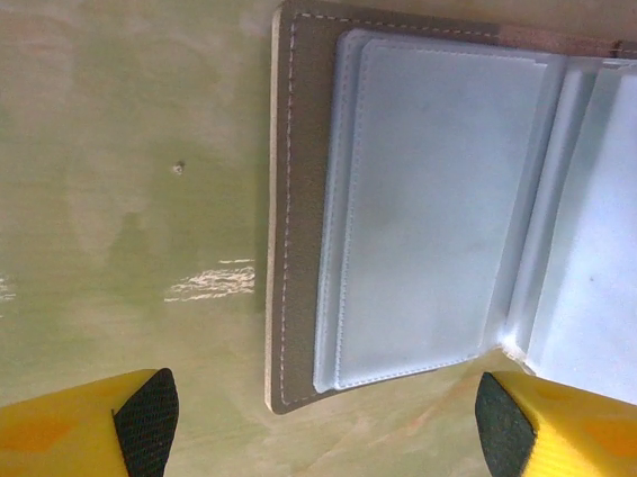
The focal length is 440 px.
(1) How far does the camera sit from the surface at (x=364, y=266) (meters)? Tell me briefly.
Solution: About 0.115 m from the camera.
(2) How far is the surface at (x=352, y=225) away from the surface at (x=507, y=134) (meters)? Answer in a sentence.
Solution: That's roughly 0.048 m.
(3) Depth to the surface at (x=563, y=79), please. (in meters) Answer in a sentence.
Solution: I'd estimate 0.116 m.
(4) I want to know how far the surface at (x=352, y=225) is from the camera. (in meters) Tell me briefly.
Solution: About 0.109 m from the camera.
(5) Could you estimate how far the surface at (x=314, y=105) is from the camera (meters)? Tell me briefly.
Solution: Looks like 0.096 m.
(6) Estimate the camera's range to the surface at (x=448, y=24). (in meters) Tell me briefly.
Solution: Estimated at 0.105 m.
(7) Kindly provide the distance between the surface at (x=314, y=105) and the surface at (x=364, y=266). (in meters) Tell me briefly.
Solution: roughly 0.043 m
